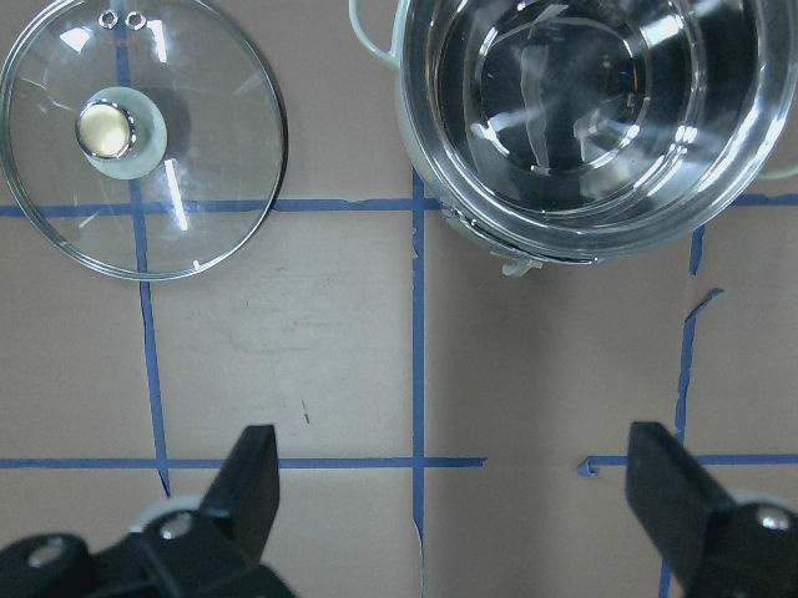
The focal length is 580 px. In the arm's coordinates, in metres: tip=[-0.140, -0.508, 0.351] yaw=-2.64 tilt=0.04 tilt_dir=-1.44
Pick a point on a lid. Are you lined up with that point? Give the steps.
Lid: at (142, 140)
Where the gripper would land: (426, 271)
Error right in the picture ~ -0.214 m
Error up in the picture ~ 0.109 m
Picture right, in the arm's axes = (cos(yaw), sin(yaw)) = (cos(-2.64), sin(-2.64)) = (-0.877, -0.481)
Picture up, in the arm's axes = (-sin(yaw), cos(yaw)) = (0.481, -0.877)
Move = error right * picture right + error up * picture up = -0.214 * (-0.877, -0.481) + 0.109 * (0.481, -0.877) = (0.240, 0.007) m
New position = tip + move = (-0.140, -0.508) + (0.240, 0.007) = (0.100, -0.501) m
Distance to move = sqrt(0.240**2 + 0.007**2) = 0.240 m
Lined up (within 0.02 m)? 0.240 >= 0.02, so no
